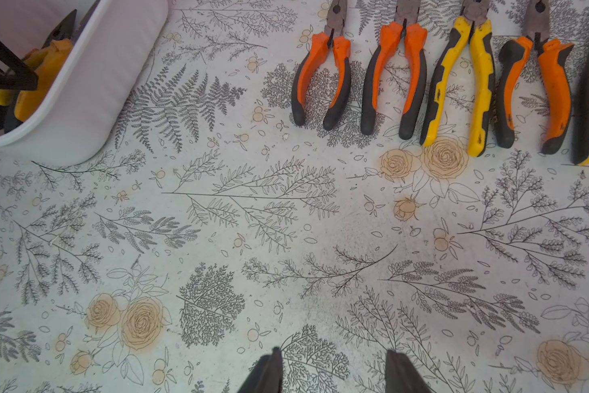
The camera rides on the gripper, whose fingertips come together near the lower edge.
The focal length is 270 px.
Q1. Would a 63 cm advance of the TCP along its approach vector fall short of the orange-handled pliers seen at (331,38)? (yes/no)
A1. no

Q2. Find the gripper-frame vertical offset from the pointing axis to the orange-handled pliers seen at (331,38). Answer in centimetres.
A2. 11.6 cm up in the tool frame.

